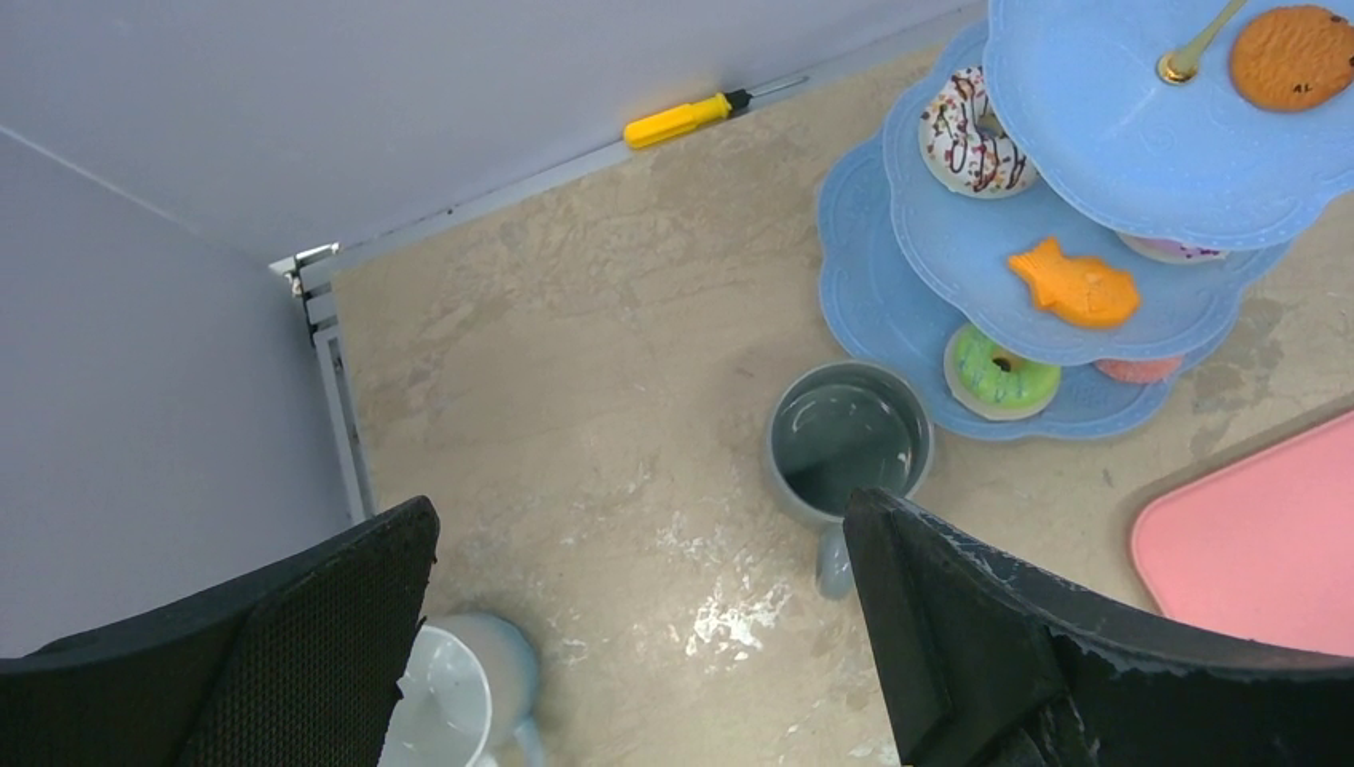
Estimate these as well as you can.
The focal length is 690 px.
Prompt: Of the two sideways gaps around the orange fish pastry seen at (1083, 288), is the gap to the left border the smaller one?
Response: no

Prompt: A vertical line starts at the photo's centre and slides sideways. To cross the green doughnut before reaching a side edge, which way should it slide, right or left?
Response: right

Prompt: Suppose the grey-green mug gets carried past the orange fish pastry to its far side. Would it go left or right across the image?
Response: right

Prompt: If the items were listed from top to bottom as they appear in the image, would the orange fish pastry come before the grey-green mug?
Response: yes

